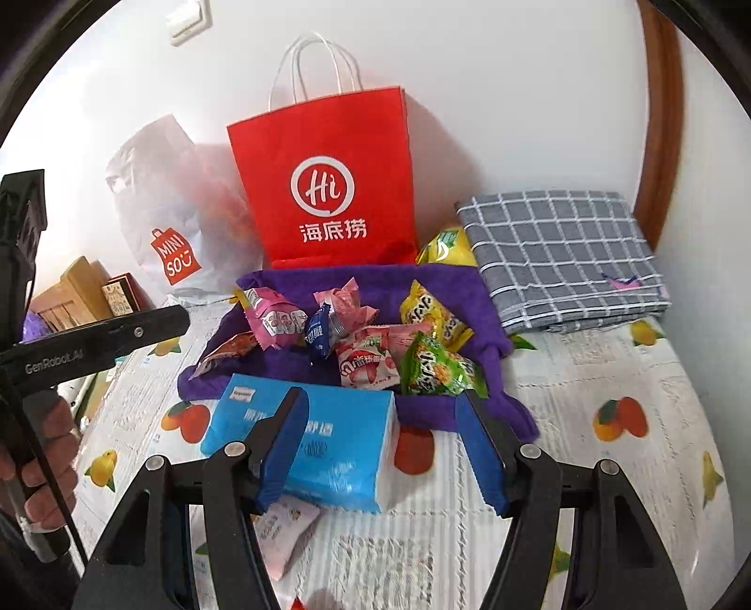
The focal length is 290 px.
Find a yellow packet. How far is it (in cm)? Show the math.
Location: (421, 306)
Opposite edges: (406, 298), (461, 347)
Apparent span = sqrt((461 - 406)**2 + (347 - 298)**2) = 74 px
Real span ~ 8.1 cm
Depth = focal length * real span / apparent span = 290 * 8.1 / 74 = 31.7 cm
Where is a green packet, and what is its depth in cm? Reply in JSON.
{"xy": [431, 369], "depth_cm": 24.1}
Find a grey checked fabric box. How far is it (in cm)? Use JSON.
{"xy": [548, 250], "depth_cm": 35.5}
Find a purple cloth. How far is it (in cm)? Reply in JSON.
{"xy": [460, 289], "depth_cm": 35.7}
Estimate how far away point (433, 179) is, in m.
0.414
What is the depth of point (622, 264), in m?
0.330
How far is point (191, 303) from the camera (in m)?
0.446
